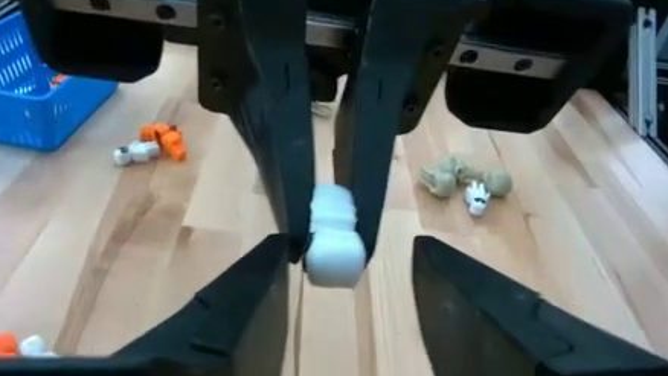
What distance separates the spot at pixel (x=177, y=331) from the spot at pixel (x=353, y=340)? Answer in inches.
Roughly 9.4 in in a straight line.
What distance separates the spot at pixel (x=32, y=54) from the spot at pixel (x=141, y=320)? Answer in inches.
Roughly 13.4 in in a straight line.
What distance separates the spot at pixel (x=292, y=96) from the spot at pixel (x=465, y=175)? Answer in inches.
Roughly 12.8 in in a straight line.
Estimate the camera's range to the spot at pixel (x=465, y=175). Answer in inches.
Depth: 16.8 in.
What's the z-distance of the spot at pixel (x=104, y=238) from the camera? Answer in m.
It's 0.321 m away.
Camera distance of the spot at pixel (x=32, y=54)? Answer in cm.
About 46.8 cm.
